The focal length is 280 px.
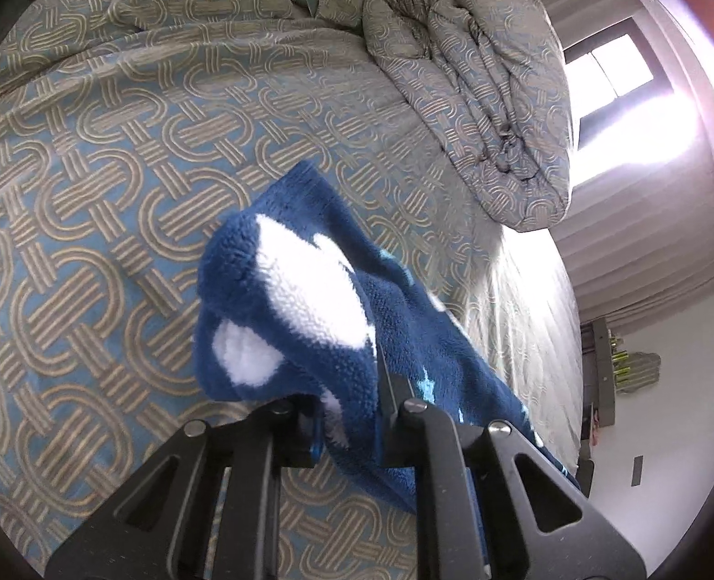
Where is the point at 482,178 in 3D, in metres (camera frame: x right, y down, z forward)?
(0.251, -0.219, 0.485)

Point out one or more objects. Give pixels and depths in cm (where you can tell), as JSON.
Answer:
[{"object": "rolled duvet", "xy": [472, 100], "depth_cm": 43.8}, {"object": "patterned bedspread", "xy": [107, 186]}, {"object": "pants", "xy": [340, 314]}]

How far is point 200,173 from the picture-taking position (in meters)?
0.181

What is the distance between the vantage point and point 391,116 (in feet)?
1.330

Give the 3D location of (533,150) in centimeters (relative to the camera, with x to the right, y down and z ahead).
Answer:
(34.2, -26.5, 41.2)

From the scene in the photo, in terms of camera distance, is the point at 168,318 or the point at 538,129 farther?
the point at 538,129

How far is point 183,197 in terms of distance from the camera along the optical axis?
168 millimetres

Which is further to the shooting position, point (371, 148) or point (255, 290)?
point (371, 148)

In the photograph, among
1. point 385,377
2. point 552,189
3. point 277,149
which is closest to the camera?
point 385,377

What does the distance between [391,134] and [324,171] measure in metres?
0.181

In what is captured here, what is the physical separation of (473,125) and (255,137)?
0.444m

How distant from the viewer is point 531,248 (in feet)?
2.353

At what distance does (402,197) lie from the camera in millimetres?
338

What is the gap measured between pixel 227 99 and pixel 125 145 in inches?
4.72

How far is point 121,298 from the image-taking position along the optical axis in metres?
0.124

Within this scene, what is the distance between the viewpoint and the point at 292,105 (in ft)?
0.876

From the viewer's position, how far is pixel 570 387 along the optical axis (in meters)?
0.688

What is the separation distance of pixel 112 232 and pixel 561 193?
64.8 cm
